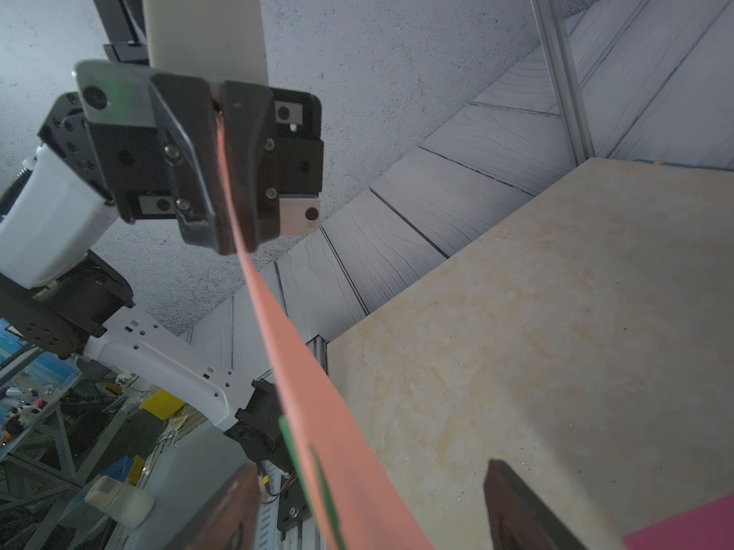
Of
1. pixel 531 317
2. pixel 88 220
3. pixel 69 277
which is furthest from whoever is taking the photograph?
pixel 531 317

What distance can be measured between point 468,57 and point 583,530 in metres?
0.655

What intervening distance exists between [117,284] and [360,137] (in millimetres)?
443

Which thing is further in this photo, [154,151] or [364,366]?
[364,366]

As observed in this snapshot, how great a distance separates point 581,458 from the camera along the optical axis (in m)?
0.287

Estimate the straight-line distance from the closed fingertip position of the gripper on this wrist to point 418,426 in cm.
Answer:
35.9

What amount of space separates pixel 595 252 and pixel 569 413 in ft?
0.808

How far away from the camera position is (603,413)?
30.4 centimetres

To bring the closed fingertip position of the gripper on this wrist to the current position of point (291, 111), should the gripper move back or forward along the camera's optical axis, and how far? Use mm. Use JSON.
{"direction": "forward", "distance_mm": 71}

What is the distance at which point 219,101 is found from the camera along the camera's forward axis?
131 mm

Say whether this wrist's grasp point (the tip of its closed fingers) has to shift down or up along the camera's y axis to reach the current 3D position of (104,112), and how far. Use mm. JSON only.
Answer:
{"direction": "up", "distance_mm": 115}

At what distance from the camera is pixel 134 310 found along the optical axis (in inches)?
15.45

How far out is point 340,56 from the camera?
1.794 ft

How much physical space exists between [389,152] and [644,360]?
496 mm

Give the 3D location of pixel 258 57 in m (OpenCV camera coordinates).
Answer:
(-0.050, -0.093, 0.149)

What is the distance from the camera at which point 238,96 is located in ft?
0.428

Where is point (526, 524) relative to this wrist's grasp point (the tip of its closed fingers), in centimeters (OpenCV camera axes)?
(3.2, -0.4, -2.8)

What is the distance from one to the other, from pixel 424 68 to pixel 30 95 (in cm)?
63.2

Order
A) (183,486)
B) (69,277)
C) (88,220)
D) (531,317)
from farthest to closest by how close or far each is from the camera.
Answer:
(183,486) > (531,317) > (69,277) > (88,220)

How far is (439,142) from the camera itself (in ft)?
2.016

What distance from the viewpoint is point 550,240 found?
1.717ft

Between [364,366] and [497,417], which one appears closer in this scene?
[497,417]

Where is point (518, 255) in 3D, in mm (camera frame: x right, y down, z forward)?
(270, -30, 543)

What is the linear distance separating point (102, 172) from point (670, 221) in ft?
1.972

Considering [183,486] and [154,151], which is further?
[183,486]

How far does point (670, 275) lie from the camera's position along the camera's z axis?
365mm

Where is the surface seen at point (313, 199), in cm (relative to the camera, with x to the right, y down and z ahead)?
(-2.9, -3.8, 17.3)
